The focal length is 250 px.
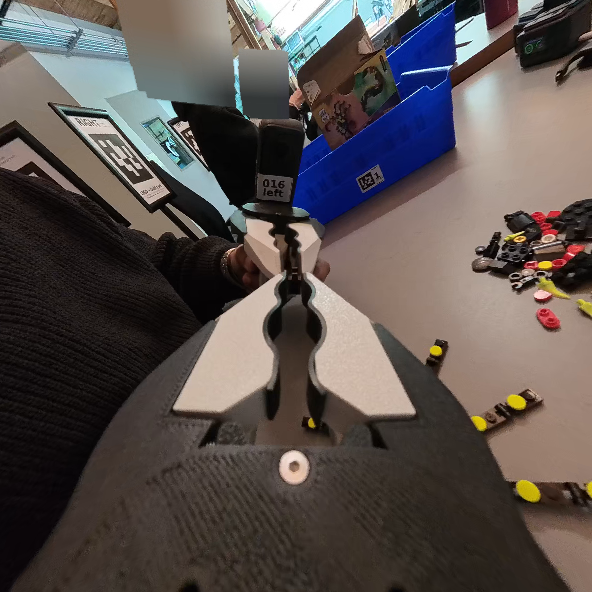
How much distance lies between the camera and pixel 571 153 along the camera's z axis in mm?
249

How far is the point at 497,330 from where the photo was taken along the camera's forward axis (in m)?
0.180

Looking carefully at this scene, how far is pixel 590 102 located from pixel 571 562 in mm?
438

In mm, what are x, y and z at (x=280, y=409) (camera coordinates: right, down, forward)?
(-15, 112, 244)

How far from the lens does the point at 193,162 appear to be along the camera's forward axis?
4.337 metres

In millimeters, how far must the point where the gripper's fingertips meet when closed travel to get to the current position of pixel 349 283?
176

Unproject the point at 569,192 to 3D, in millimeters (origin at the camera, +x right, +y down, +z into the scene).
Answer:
(244, -92, 221)

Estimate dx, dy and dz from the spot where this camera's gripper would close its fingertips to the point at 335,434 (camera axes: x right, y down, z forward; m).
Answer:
(0.031, 0.124, 0.043)

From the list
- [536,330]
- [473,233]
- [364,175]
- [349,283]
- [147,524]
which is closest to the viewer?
[147,524]

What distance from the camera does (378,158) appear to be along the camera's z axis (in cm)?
39.5

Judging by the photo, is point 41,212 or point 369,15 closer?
point 41,212

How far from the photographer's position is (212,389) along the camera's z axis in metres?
0.069

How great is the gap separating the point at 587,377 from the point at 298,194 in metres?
0.399

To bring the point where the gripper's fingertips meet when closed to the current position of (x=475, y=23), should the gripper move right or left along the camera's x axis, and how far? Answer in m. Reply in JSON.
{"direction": "right", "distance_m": 0.554}

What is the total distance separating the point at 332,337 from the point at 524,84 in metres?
0.585

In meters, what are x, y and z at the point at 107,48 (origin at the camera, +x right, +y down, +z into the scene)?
(-2.700, -3.544, 3.557)

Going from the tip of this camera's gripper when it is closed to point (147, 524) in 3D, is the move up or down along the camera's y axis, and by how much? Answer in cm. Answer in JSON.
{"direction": "down", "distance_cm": 5.4}

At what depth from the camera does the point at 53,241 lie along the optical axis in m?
0.254

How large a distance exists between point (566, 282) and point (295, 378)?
22.8cm

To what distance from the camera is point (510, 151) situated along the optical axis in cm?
30.7

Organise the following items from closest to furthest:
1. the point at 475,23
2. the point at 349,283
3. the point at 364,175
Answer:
the point at 349,283, the point at 364,175, the point at 475,23

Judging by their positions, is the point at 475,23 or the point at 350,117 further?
the point at 475,23

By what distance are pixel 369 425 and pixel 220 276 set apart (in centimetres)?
32.8

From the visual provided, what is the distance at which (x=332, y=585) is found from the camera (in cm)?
3.7

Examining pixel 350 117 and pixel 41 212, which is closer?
pixel 41 212

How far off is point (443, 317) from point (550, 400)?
0.085 metres

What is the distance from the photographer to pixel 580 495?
0.107 metres
